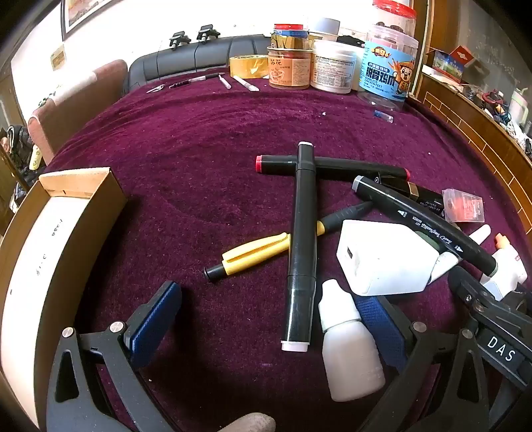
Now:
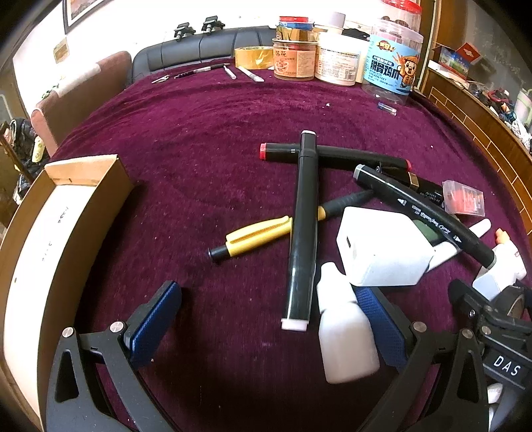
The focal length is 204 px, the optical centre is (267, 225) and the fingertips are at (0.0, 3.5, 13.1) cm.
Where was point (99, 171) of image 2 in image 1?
[92, 184]
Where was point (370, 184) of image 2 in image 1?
[370, 195]
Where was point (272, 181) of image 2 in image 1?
[268, 195]
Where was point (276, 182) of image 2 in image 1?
[273, 196]
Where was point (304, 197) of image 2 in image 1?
[302, 213]
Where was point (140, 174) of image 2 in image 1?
[133, 188]
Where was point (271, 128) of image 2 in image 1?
[267, 139]
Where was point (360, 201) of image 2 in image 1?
[359, 213]
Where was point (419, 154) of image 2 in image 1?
[416, 161]
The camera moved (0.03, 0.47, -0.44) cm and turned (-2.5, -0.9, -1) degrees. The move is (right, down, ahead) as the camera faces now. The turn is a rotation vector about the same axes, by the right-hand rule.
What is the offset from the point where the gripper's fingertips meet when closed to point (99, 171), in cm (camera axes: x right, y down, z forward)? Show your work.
Match in image 1: (92, 184)
Lens distortion: too large to triangulate
Depth by eye ≈ 14.1 cm
Right of the camera ≈ -16.0 cm
Down from the camera ≈ -5.1 cm
From the fingertips = (right, down, depth) - fingertips = (-16.0, -5.1, 14.1) - (0.0, 3.5, 13.1) = (-16.0, -8.6, 1.0) cm
Between the fingers? no
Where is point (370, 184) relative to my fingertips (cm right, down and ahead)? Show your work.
Match in image 1: (370, 195)
Lens distortion: too large to triangulate
Depth by eye ≈ 14.3 cm
Right of the camera ≈ 8.1 cm
Down from the camera ≈ -3.2 cm
From the fingertips = (right, down, depth) - fingertips = (8.1, -3.2, 14.3) - (0.0, 3.5, 13.1) = (8.1, -6.7, 1.2) cm
Between the fingers? no
